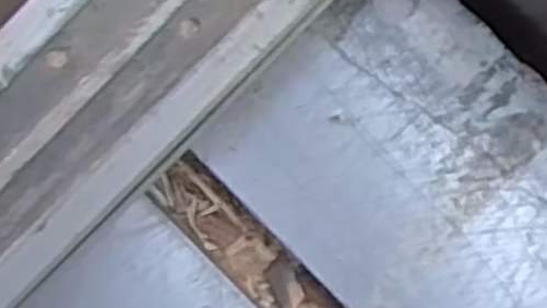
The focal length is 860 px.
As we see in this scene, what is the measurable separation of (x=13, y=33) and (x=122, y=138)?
37mm

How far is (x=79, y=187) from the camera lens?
0.208m

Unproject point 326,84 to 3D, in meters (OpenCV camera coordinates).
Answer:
(0.016, -0.021, 0.255)

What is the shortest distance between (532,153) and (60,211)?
13.6cm

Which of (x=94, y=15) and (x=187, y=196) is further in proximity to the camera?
(x=187, y=196)

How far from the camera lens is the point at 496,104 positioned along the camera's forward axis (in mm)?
255

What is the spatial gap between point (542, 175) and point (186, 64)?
116 mm

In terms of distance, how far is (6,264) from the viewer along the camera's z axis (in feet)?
0.689

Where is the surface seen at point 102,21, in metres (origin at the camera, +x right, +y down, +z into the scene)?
(-0.039, -0.030, 0.194)

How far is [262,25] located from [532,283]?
4.67 inches

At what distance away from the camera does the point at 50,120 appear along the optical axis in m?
0.200

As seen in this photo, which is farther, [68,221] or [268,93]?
[268,93]

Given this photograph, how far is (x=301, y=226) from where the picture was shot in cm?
26.1

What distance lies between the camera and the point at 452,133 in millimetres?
256

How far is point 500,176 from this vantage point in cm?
25.7

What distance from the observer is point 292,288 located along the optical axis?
278mm

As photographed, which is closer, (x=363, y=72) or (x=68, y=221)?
(x=68, y=221)

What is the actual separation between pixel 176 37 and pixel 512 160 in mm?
112

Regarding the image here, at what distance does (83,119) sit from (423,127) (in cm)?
10.3

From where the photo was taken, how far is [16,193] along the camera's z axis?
8.10 inches

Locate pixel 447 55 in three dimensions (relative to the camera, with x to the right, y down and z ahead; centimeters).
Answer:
(5.1, -2.9, 25.4)
